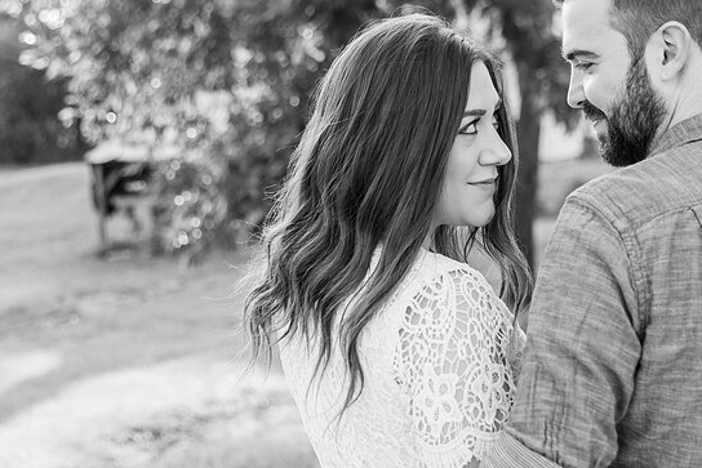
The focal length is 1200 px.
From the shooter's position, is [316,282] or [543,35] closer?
[316,282]

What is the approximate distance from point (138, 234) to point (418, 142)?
1776cm

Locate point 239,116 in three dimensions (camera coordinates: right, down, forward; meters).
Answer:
(-0.89, -0.94, 9.67)

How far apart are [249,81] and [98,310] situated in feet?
18.4

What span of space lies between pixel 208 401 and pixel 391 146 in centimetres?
676

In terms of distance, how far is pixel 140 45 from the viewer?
9.34 meters

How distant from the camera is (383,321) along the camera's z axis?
1894 millimetres

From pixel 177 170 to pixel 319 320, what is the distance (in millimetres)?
8515

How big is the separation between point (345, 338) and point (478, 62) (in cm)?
53

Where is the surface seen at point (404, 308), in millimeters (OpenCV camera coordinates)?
(84, 117, 1881)

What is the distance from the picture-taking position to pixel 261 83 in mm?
9322

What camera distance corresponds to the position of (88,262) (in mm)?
18129

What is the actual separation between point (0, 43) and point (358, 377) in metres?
39.4

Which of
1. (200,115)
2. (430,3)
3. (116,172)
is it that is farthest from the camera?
(116,172)

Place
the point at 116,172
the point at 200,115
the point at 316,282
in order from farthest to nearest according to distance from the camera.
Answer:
the point at 116,172 > the point at 200,115 > the point at 316,282

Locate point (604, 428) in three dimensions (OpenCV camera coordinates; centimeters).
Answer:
(35, 27, 165)

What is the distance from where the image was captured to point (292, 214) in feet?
7.27

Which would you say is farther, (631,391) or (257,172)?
(257,172)

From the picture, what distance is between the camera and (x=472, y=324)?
1.85 m

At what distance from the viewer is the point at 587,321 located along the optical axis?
164cm

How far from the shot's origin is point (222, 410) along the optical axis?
833cm

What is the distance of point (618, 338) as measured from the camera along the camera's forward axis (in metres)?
1.65

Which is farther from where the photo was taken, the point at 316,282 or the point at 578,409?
the point at 316,282
